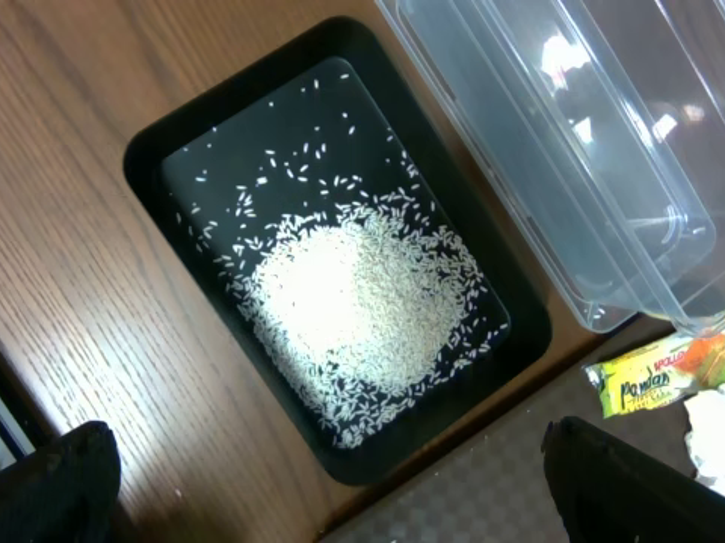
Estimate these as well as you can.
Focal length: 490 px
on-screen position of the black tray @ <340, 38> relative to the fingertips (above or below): Above.
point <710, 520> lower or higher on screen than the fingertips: Lower.
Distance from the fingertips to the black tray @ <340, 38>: 13 inches.
